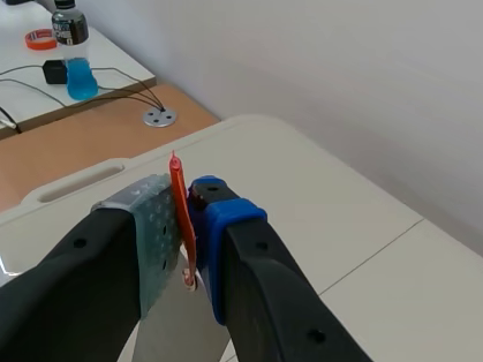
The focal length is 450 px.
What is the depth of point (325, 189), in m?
0.511
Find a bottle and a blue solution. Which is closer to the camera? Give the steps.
Bottle: pixel (68, 21), depth ≈ 90.3 cm
Blue solution: pixel (81, 81), depth ≈ 101.4 cm
Depths: 90.3 < 101.4
Answer: bottle
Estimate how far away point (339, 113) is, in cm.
71.0
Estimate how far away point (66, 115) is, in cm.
100.2
